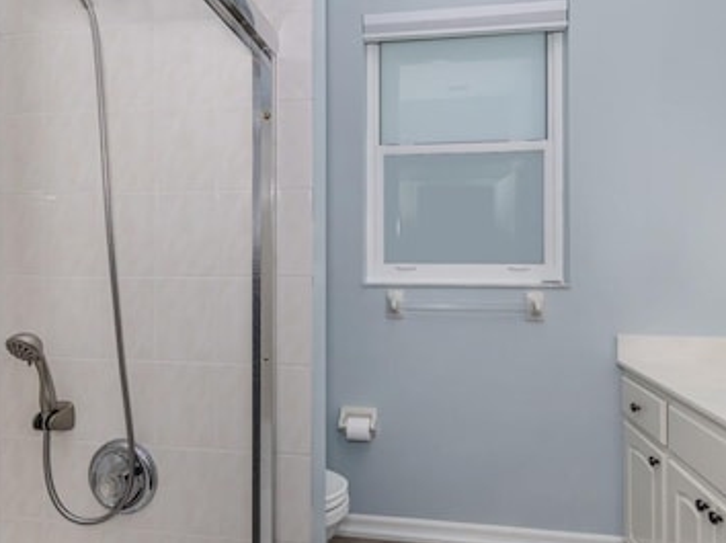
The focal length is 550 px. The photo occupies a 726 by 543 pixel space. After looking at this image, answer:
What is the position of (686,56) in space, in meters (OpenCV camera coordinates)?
(1.24, -0.83, 2.17)

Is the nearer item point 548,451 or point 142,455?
point 142,455

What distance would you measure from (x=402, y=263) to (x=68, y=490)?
60.8 inches

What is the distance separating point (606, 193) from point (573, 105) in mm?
374

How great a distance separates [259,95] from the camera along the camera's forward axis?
46.3 inches

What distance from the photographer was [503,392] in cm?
228

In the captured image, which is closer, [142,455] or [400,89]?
[142,455]

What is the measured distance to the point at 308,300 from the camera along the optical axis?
122 centimetres

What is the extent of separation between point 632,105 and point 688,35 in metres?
0.33

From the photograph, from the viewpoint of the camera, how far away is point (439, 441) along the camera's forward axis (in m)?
2.31

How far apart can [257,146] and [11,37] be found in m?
0.51

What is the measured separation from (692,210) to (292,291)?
1.74 metres

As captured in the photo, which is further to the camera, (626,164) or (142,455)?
(626,164)

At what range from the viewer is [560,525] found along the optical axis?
2.25 meters

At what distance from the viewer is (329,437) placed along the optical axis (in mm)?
2377

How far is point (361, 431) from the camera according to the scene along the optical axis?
2268 millimetres

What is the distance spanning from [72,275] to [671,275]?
6.85 ft

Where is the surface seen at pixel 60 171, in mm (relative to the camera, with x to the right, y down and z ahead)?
(-652, -217, 1137)

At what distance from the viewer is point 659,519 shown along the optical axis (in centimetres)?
184

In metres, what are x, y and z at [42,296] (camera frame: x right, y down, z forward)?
(-0.70, 0.05, 1.15)

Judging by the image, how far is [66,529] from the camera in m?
1.20
